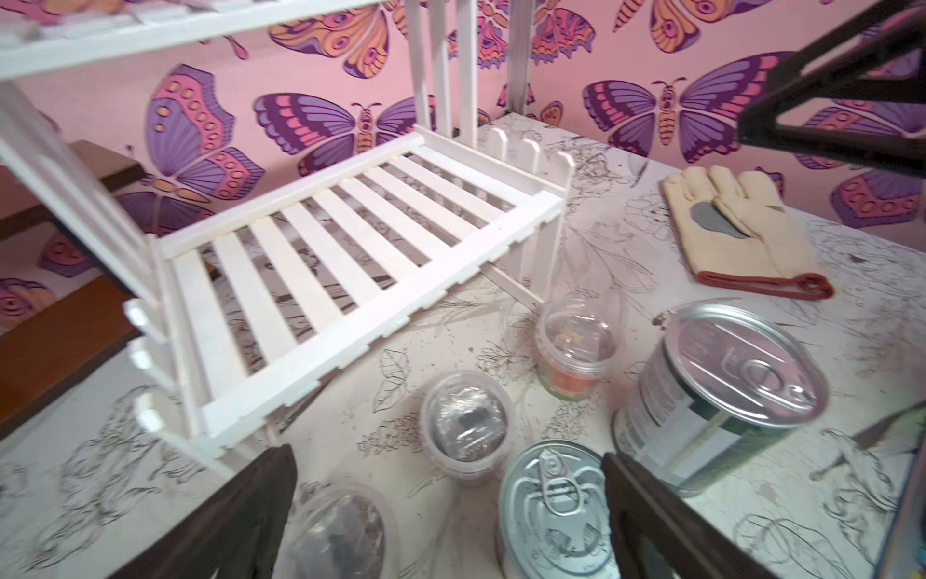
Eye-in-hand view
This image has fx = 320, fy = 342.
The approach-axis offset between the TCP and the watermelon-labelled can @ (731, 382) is 73 mm.
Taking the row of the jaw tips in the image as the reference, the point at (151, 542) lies below it.
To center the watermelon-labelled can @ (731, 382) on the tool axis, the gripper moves 155 mm to the right and 37 mm down.
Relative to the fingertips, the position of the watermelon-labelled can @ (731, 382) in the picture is higher.
